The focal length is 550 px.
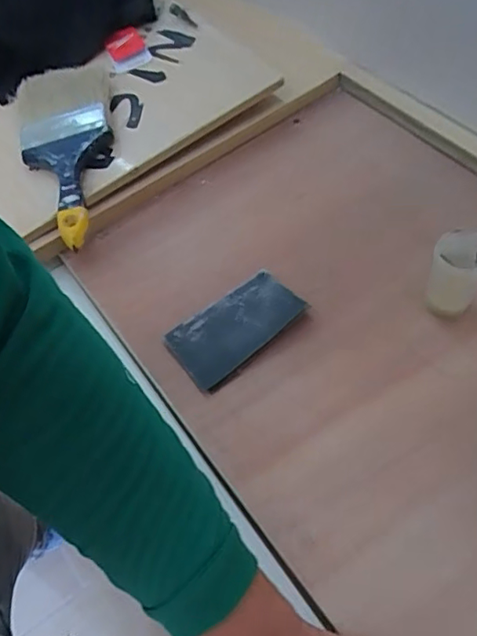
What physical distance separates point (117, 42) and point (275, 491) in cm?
57.7

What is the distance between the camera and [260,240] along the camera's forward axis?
522 millimetres

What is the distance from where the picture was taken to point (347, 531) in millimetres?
372

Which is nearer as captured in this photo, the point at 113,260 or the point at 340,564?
the point at 340,564

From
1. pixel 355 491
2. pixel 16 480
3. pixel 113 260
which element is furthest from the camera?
pixel 113 260

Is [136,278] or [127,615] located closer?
[136,278]

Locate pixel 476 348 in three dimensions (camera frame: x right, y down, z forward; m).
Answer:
(0.193, 0.025, 0.443)

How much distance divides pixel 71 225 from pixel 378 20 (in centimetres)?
33.1

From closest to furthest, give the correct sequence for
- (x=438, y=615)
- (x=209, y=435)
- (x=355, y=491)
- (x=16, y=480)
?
(x=16, y=480)
(x=438, y=615)
(x=355, y=491)
(x=209, y=435)

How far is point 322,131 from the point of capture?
24.00 inches

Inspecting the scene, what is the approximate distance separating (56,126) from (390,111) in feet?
1.179

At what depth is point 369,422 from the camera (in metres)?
0.416

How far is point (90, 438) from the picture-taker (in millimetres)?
282

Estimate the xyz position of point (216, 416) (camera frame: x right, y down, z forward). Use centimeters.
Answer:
(-1.7, 7.8, 43.2)

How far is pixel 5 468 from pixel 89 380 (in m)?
0.065

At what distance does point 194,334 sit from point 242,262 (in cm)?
8.7

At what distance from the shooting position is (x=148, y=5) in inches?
28.77

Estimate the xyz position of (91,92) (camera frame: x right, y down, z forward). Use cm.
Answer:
(-15.7, -24.1, 58.7)

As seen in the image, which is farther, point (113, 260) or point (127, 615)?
point (127, 615)

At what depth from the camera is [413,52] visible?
1.884 feet

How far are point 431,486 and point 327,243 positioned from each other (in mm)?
239

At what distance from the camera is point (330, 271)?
50.6 centimetres

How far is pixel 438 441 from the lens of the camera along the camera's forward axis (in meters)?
0.401
